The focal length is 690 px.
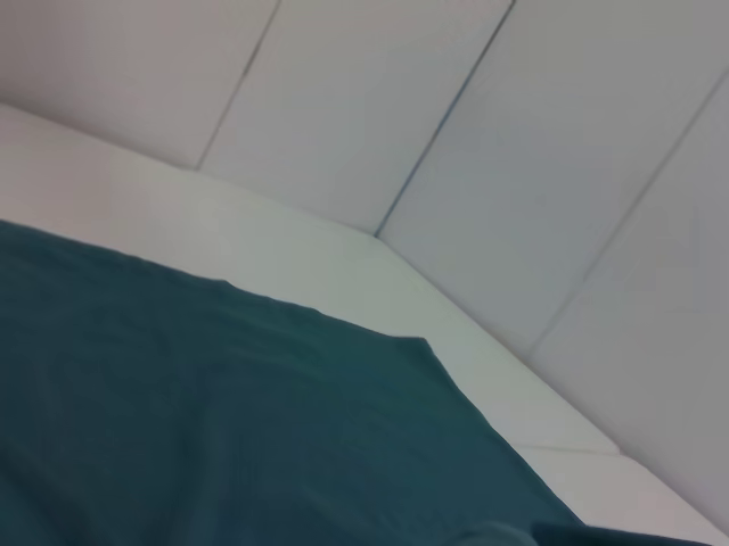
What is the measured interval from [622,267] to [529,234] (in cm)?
15.8

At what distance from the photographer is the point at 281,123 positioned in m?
1.051

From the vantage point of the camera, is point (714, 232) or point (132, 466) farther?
point (714, 232)

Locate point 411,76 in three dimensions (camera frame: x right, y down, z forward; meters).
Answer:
(0.089, -0.329, 1.137)

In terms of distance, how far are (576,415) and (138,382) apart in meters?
0.662

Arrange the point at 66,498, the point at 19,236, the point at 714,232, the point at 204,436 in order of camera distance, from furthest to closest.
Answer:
the point at 714,232 > the point at 19,236 > the point at 204,436 > the point at 66,498

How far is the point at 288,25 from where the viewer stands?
97.6cm

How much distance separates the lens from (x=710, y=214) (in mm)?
892

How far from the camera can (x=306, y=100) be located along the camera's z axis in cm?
105.3

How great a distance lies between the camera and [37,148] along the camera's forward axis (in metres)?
0.749

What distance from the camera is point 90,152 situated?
0.836 m

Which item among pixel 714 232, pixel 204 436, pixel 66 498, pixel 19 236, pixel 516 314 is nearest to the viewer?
pixel 66 498

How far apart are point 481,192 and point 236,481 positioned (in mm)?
834

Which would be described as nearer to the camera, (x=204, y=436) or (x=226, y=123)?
(x=204, y=436)

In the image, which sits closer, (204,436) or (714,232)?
(204,436)

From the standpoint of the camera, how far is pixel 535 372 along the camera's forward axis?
1018 millimetres

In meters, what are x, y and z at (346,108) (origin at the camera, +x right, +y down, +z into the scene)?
(-0.016, -0.269, 1.101)

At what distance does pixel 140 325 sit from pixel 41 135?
0.407 m

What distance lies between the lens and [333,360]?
0.643 meters

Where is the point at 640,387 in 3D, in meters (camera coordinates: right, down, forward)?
(0.369, 0.143, 0.911)

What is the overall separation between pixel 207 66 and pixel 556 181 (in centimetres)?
53.3

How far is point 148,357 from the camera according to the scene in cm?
47.3

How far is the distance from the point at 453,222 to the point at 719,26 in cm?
46.7
